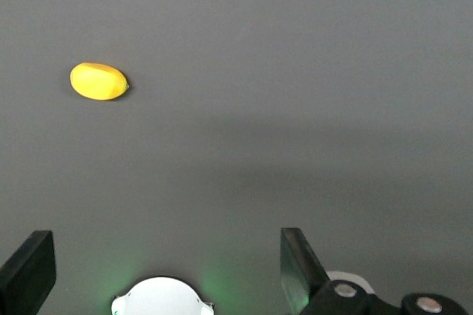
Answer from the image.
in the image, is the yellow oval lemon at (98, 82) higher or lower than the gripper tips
In the image, the yellow oval lemon at (98, 82) appears higher than the gripper tips.
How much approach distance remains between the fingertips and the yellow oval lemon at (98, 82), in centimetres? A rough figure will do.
41 centimetres ahead.
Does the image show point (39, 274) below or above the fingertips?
Point (39, 274) appears below the fingertips in the image.
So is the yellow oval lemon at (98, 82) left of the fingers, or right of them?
Left, that's it.
